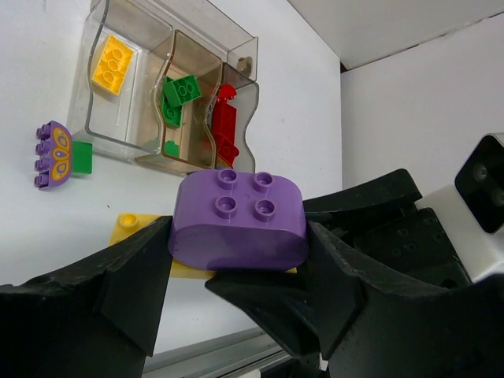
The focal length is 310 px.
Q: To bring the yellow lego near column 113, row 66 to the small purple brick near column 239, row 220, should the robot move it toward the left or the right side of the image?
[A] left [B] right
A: [B] right
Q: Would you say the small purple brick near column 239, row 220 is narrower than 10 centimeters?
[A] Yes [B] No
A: [A] Yes
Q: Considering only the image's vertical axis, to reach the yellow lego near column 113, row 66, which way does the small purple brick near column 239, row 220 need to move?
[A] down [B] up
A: [B] up
